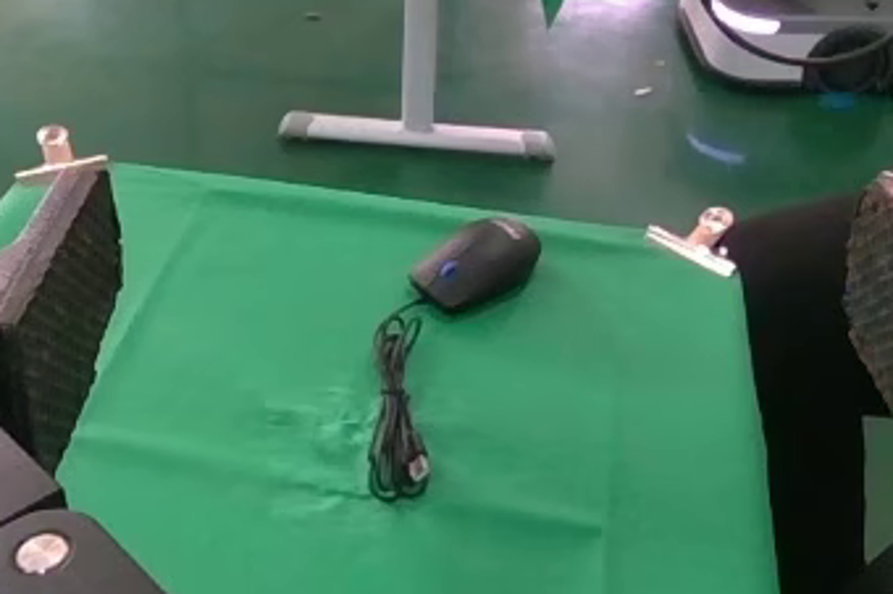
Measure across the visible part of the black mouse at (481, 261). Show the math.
Real size ≈ 9.7 cm
Endpoints: (420, 292), (535, 235)
Size in pixels = sqrt((535 - 420)^2 + (292 - 235)^2) = 128 px
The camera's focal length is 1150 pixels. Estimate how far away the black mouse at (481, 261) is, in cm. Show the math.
Depth = focal length * real size / size in pixels = 1150 * 9.7 / 128 = 87.1 cm
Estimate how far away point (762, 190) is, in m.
2.128
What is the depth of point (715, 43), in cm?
240.0
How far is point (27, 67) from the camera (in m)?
2.422
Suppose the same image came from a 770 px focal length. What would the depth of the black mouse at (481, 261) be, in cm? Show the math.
Depth = focal length * real size / size in pixels = 770 * 9.7 / 128 = 58.4 cm
